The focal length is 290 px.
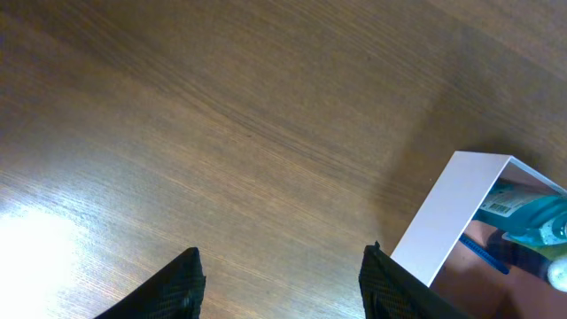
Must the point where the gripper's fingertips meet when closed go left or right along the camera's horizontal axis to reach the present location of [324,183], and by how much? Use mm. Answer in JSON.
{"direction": "right", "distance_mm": 57}

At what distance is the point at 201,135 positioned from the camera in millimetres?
383

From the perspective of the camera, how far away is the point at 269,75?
0.383 meters

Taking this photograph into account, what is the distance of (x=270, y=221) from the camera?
39.8 cm

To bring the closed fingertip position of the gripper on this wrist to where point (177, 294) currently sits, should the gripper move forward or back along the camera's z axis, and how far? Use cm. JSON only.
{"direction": "back", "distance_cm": 2.1}

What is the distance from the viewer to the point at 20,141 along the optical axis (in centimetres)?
36.8

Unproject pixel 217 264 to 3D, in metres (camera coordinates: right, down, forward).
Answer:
(-0.093, 0.145, 0.398)

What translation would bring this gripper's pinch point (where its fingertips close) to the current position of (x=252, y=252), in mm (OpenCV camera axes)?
(-43, 95, 305)

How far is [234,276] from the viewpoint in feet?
1.315

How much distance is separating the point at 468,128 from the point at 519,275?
23.9 cm

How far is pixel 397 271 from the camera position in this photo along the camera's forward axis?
73mm

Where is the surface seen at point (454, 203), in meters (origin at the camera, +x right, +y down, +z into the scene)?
(0.210, 0.054, 0.354)

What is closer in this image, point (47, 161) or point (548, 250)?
point (548, 250)

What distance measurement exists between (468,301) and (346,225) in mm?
225

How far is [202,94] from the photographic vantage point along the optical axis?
0.379 m

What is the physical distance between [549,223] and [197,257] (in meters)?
0.347

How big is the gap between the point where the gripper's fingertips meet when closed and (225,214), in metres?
0.311

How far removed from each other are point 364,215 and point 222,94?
257 millimetres

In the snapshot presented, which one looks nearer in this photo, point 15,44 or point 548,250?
point 548,250

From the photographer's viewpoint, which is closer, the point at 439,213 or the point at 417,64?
the point at 439,213

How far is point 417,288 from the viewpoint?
0.066 m

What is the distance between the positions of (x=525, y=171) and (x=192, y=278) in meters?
0.390

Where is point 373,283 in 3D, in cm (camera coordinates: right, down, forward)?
(2.6, 3.5, 8.2)

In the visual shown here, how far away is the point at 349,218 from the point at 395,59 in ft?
0.749

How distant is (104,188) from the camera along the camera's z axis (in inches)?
14.95
